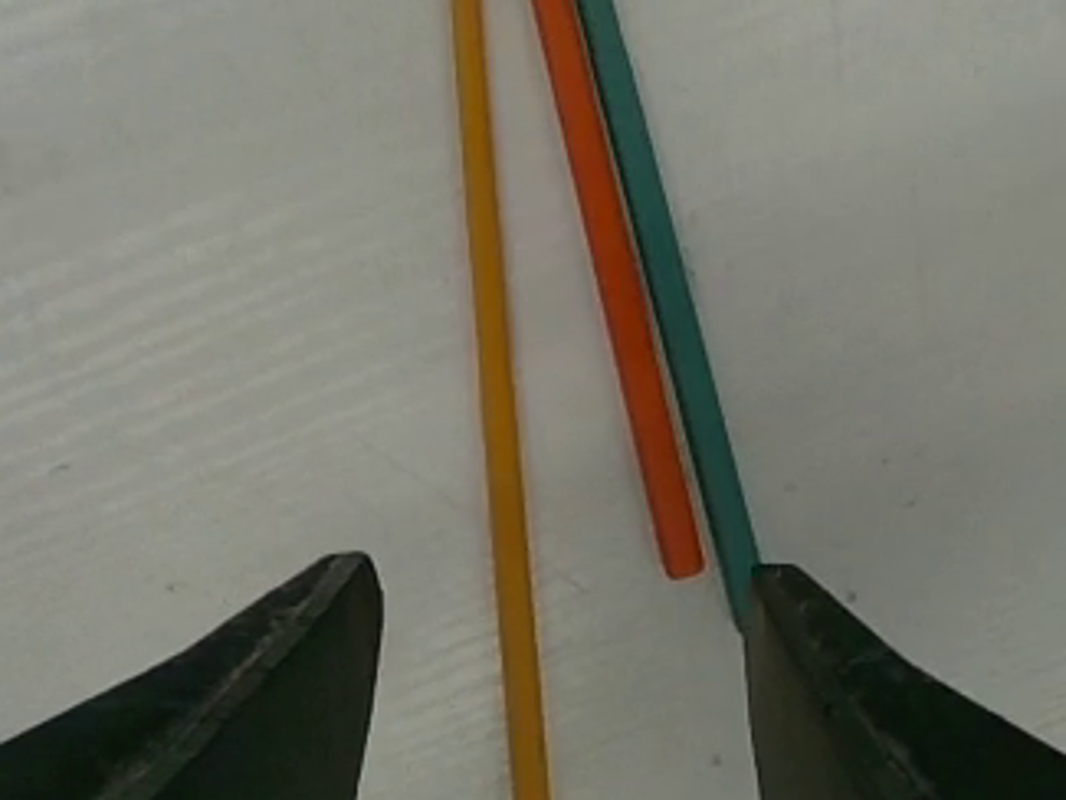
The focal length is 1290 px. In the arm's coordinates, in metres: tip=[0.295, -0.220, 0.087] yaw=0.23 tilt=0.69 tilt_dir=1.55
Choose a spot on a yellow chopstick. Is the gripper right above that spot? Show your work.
Yellow chopstick: pixel (496, 388)
Where the gripper would land: (496, 455)
Gap right in the image ≈ 0.001 m
Gap up in the image ≈ 0.011 m
Image right, in the arm's axes = (cos(yaw), sin(yaw)) = (cos(0.23), sin(0.23)) = (0.974, 0.228)
Image up, in the arm's axes = (-sin(yaw), cos(yaw)) = (-0.228, 0.974)
Move = gap right × image right + gap up × image up = 0.001 × (0.974, 0.228) + 0.011 × (-0.228, 0.974) = (-0.002, 0.011) m
Target = tip + move = (0.295, -0.220) + (-0.002, 0.011) = (0.293, -0.209) m
Distance to move = √((-0.002)² + 0.011²) = 0.011 m
Lined up (within 0.02 m)? 0.011 < 0.02, so yes
